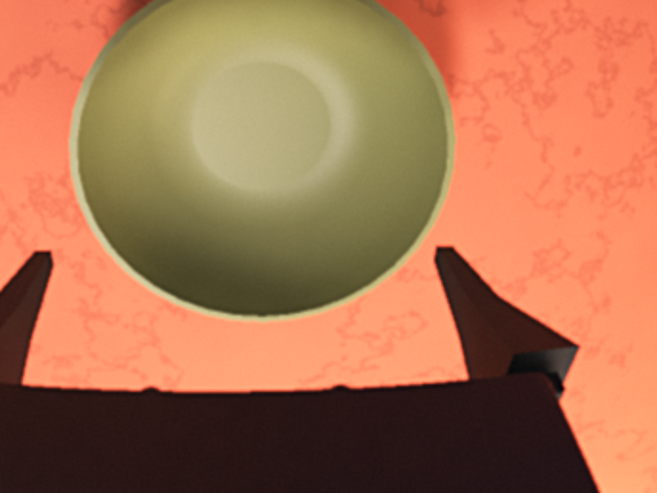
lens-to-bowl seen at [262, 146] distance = 240 mm
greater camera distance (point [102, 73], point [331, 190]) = Point [331, 190]
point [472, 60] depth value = 235 mm
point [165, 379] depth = 311 mm
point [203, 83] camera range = 223 mm
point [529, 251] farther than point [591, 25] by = 60 mm
